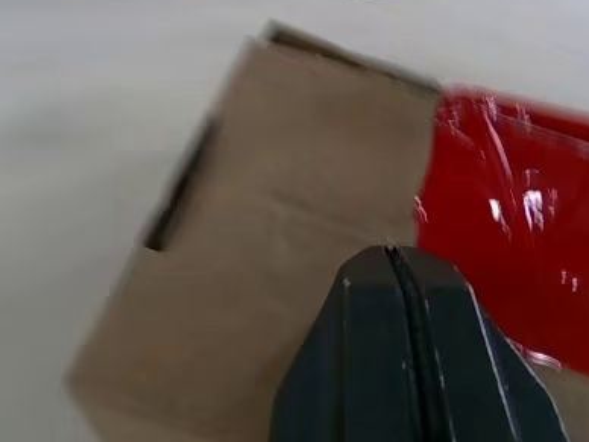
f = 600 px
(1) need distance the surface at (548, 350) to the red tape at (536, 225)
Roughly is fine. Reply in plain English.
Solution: As the crow flies, the surface at (548, 350) to the red tape at (536, 225) is 2 centimetres.
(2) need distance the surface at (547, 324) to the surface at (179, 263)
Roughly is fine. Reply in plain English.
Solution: As the crow flies, the surface at (547, 324) to the surface at (179, 263) is 6 centimetres.
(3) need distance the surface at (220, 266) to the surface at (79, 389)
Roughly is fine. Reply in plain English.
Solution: As the crow flies, the surface at (220, 266) to the surface at (79, 389) is 3 centimetres.
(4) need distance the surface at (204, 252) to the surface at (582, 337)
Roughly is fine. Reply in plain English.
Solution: As the crow flies, the surface at (204, 252) to the surface at (582, 337) is 7 centimetres.
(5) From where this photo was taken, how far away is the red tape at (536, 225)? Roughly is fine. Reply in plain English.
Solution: The estimated depth of the red tape at (536, 225) from the camera is 11 centimetres.
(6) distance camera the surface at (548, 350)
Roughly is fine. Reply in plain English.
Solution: From the lens, the surface at (548, 350) is about 10 centimetres away.
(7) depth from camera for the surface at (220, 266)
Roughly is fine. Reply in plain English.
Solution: From the lens, the surface at (220, 266) is about 10 centimetres away.
